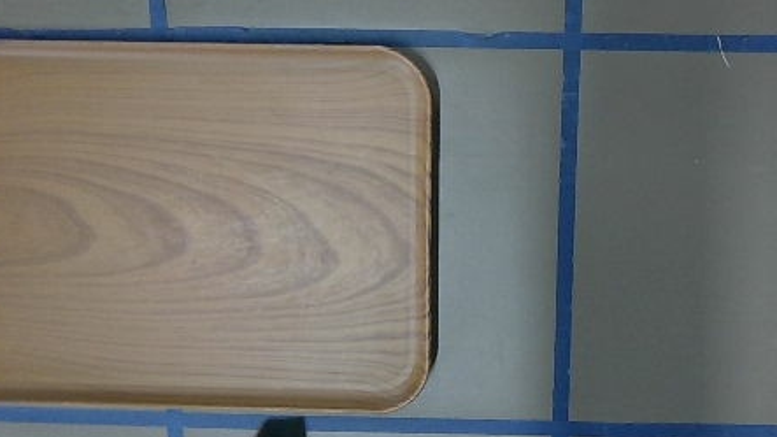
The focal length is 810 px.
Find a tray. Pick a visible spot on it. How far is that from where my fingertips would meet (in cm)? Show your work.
Where the fingertips would meet: pixel (549, 434), depth ≈ 16.0 cm
Tray: pixel (163, 223), depth ≈ 48.9 cm
Ahead = object depth − fingertip depth = 48.9 − 16.0 = 32.9 cm
Right of the fingertips ≈ -20.8 cm
Down from the fingertips ≈ -0.7 cm
Total distance = √(ahead² + right² + down²) = √(32.9² + (-20.8)² + (-0.7)²) = 38.9 cm
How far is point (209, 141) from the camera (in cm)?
48.1
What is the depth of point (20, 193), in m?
0.49
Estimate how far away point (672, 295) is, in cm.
49.3
